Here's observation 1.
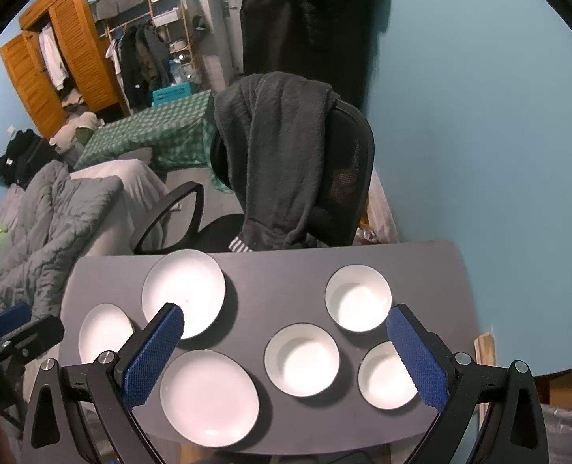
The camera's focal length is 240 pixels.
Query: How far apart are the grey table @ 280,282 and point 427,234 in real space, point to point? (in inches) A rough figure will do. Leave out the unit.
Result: 17
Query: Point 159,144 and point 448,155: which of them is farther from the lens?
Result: point 159,144
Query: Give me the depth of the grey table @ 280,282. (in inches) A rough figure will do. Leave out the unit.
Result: 16
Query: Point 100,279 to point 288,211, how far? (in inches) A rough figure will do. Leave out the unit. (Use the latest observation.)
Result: 19
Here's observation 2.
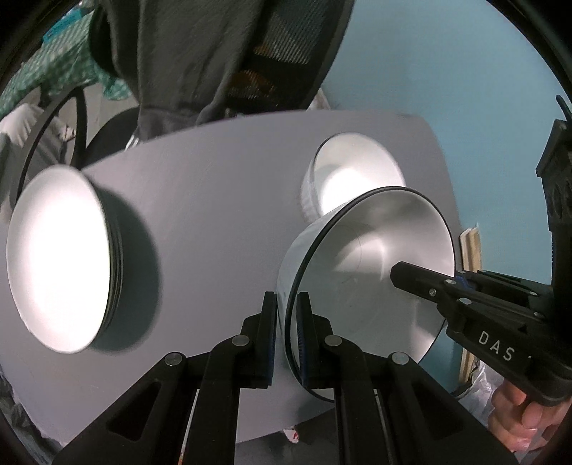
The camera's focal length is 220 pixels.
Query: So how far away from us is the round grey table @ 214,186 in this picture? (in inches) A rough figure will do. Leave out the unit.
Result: 7
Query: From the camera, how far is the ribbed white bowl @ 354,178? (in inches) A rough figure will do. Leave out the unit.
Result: 9
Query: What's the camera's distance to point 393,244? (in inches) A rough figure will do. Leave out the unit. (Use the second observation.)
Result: 5
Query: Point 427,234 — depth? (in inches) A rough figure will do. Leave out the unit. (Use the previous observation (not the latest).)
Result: 23
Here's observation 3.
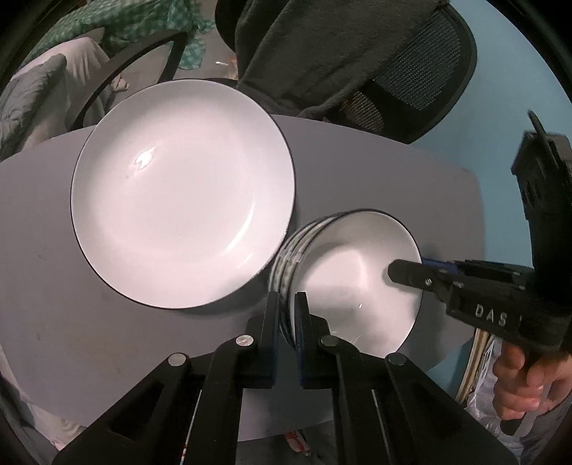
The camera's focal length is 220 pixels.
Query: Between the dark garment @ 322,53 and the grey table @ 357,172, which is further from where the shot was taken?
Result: dark garment
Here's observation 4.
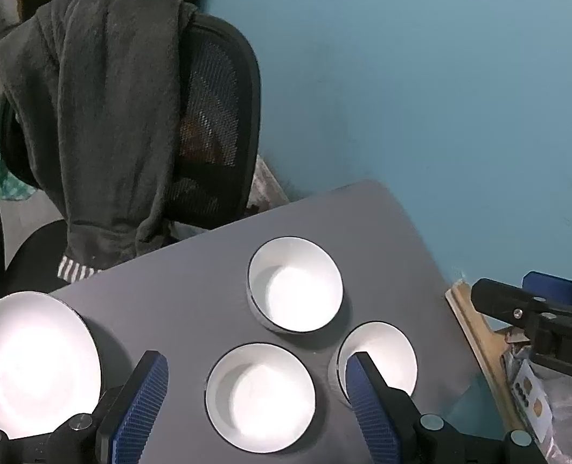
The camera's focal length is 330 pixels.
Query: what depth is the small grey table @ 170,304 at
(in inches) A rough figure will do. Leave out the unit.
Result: 13
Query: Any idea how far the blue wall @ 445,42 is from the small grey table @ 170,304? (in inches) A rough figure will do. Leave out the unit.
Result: 18
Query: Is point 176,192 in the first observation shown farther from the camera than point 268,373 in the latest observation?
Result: Yes
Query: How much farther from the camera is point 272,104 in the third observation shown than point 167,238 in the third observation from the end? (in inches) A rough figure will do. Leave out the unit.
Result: 8
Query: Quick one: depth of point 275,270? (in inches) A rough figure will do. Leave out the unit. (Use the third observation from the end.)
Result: 8
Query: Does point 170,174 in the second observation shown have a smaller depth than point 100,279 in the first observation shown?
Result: Yes
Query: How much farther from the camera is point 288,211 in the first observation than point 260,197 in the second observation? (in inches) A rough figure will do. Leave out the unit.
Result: 15
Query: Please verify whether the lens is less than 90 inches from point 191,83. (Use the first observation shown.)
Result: Yes
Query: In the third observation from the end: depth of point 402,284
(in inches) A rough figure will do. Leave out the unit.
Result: 5
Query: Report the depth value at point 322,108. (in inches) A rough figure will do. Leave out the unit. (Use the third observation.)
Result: 13
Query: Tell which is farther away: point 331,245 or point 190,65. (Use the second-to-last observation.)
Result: point 190,65
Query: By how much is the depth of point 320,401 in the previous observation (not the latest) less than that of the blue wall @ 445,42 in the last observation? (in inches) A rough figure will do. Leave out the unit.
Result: 6
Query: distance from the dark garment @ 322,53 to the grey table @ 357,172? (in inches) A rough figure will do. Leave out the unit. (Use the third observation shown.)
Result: 9
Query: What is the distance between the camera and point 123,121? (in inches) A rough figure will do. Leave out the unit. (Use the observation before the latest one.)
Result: 4
